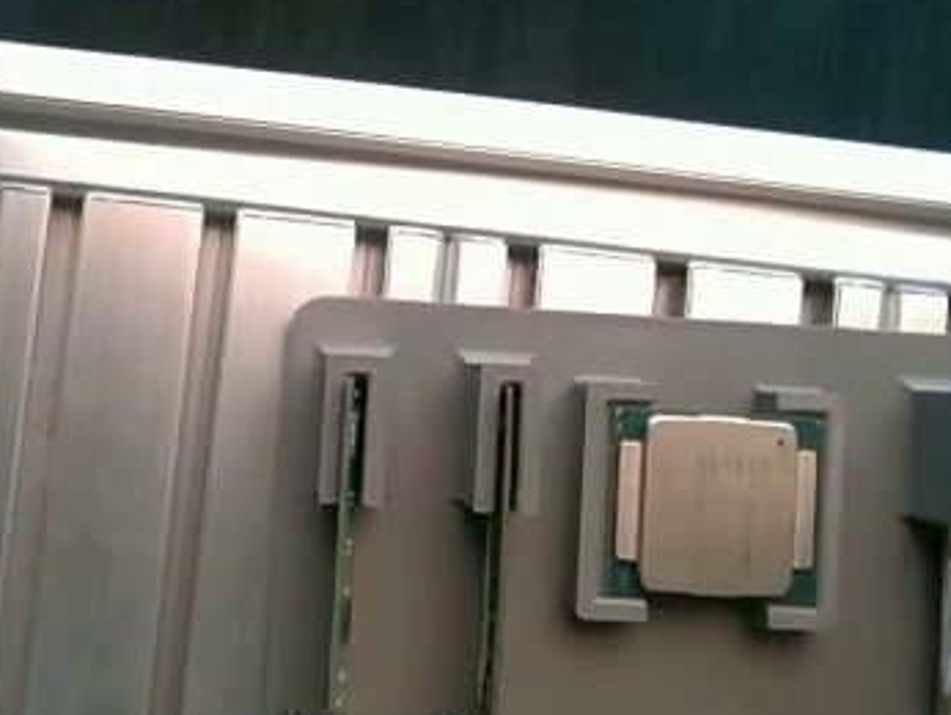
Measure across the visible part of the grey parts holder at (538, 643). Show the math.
Real size ≈ 17.0 cm
Edges: (274, 628), (932, 667)
Size in pixels = sqrt((932 - 274)^2 + (667 - 628)^2) = 659 px
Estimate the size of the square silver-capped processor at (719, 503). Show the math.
Real size ≈ 4.2 cm
Edges: (715, 594), (723, 418)
Size in pixels = sqrt((723 - 715)^2 + (594 - 418)^2) = 176 px
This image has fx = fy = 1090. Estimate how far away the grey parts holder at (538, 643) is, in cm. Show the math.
Depth = focal length * real size / size in pixels = 1090 * 17.0 / 659 = 28.1 cm
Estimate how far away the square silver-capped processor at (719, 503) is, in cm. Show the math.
Depth = focal length * real size / size in pixels = 1090 * 4.2 / 176 = 26.0 cm
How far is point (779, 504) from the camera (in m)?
0.262
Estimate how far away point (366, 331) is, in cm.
27.6
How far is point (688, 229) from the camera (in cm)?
28.8
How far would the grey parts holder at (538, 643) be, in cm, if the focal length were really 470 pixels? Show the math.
Depth = focal length * real size / size in pixels = 470 * 17.0 / 659 = 12.1 cm
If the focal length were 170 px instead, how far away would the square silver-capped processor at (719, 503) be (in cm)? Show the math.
Depth = focal length * real size / size in pixels = 170 * 4.2 / 176 = 4.1 cm
